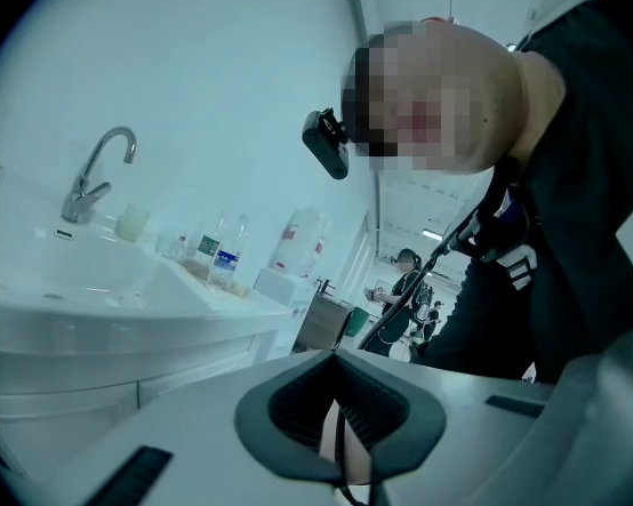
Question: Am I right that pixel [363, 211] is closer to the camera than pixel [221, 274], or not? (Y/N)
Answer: N

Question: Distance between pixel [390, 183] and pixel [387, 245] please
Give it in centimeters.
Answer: 213

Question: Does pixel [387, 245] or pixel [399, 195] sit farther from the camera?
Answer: pixel [387, 245]

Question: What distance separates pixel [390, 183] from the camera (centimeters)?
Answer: 270

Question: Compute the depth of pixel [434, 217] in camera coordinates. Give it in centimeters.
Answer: 295

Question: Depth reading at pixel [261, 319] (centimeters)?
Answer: 37

